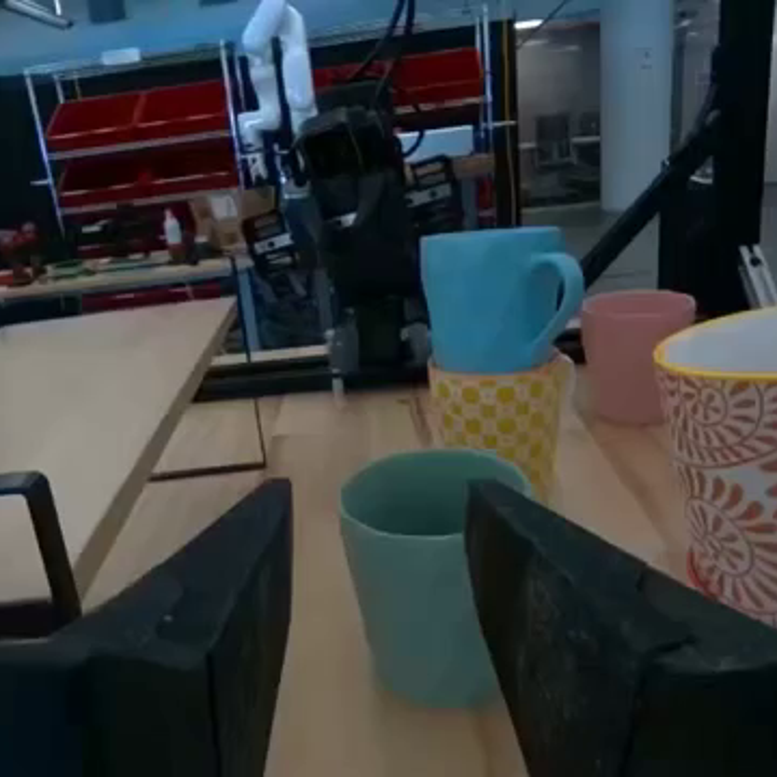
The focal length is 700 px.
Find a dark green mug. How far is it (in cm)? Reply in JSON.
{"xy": [406, 493], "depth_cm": 33.6}
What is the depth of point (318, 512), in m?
0.492
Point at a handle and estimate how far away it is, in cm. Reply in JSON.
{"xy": [562, 262], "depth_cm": 38.0}
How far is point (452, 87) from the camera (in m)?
3.394
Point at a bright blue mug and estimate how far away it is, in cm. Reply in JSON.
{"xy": [503, 279], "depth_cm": 39.1}
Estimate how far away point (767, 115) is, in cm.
71.8
